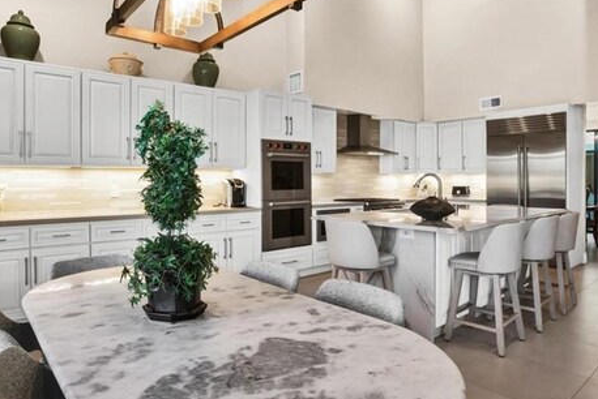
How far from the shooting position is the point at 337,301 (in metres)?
1.77

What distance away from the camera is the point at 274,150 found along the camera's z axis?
5.18 m

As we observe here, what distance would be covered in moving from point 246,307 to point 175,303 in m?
0.28

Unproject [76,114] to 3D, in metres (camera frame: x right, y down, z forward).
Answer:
(-2.10, -0.81, 3.85)

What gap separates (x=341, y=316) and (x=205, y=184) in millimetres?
4006

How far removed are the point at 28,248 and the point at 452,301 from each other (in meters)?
3.46

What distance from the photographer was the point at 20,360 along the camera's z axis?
1118 millimetres

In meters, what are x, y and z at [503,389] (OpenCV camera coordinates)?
(1.23, 1.15, 2.59)

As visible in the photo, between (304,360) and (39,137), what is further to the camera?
(39,137)

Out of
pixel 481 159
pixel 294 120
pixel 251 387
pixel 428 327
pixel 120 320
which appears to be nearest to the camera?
pixel 251 387

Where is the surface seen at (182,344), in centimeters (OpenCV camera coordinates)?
(-34, 42, 121)

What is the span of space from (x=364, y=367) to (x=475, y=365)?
2229 mm

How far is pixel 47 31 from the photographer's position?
4027mm

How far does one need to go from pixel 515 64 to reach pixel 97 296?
21.8ft

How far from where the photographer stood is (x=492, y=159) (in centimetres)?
650

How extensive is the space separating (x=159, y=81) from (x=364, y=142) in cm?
328

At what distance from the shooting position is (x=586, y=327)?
3.64 metres

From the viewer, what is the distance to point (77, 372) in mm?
1032

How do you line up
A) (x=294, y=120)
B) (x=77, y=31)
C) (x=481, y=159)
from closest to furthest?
1. (x=77, y=31)
2. (x=294, y=120)
3. (x=481, y=159)

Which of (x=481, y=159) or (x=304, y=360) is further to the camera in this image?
(x=481, y=159)

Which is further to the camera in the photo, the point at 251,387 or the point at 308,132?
the point at 308,132

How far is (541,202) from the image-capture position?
19.8ft

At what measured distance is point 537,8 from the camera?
6.06 meters
